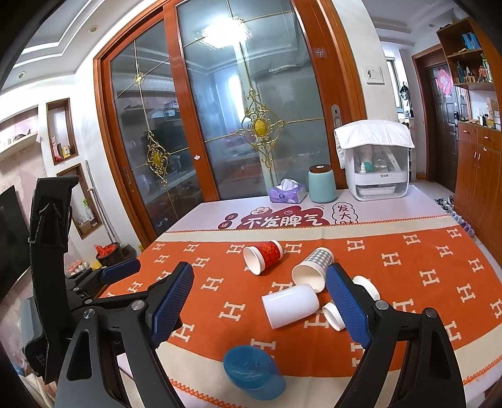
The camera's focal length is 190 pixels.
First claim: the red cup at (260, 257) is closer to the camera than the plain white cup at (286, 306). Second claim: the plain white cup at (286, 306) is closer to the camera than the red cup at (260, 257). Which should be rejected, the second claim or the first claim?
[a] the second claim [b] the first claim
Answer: b
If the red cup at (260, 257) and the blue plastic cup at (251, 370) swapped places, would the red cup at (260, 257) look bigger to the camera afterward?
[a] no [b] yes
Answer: b
